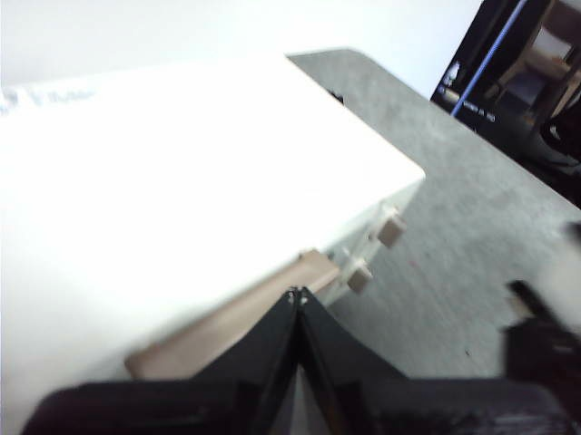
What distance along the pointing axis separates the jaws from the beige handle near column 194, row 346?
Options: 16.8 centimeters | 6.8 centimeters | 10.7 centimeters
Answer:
6.8 centimeters
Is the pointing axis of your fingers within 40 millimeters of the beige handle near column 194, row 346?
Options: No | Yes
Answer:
No
